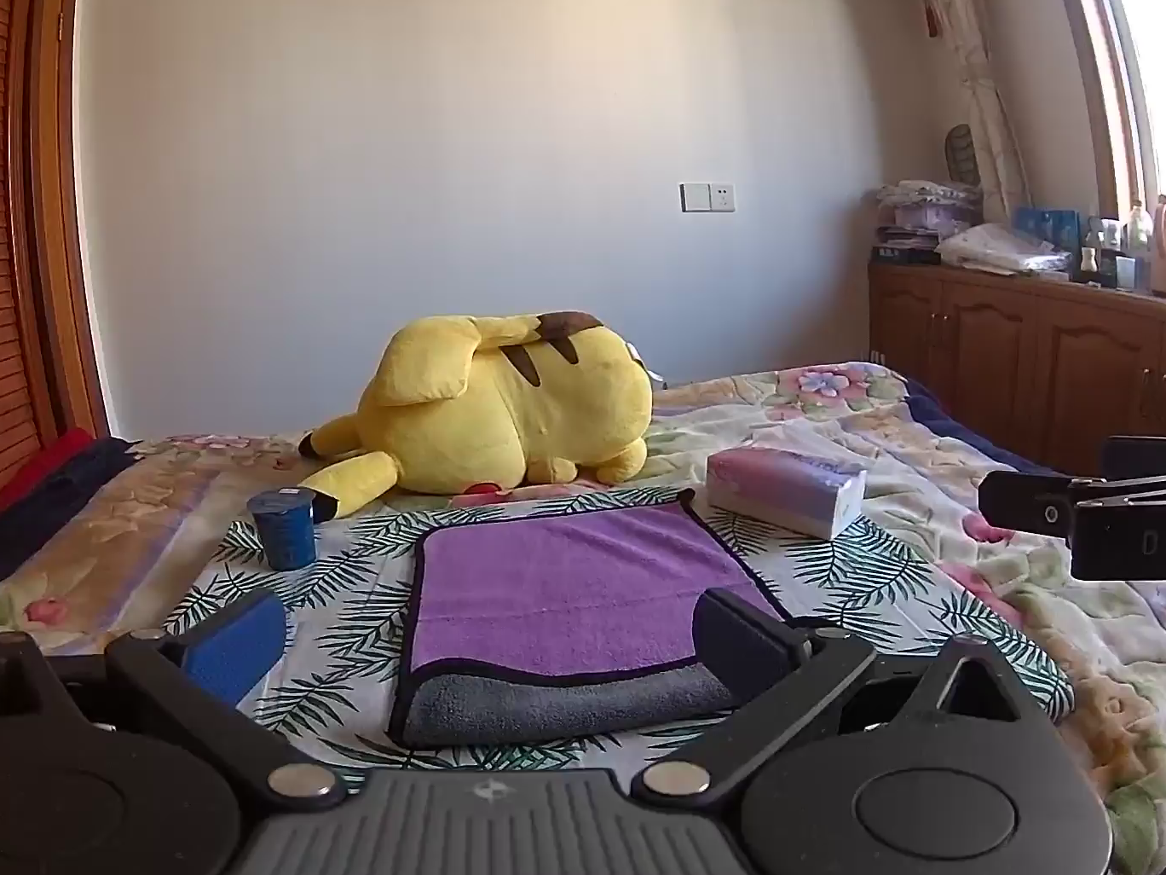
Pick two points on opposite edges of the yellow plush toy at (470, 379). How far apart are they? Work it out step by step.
Real span ~ 21.5 cm
Edges: (463, 317), (483, 483)
Span in pixels = sqrt((483 - 463)**2 + (483 - 317)**2) = 167 px
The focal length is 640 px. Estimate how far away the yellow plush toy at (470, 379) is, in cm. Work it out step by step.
Depth = focal length * real span / span in pixels = 640 * 21.5 / 167 = 82.4 cm
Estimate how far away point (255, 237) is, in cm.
169.3
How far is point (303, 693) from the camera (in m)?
0.402
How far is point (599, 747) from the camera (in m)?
0.339
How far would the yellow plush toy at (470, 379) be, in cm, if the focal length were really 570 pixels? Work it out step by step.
Depth = focal length * real span / span in pixels = 570 * 21.5 / 167 = 73.4 cm
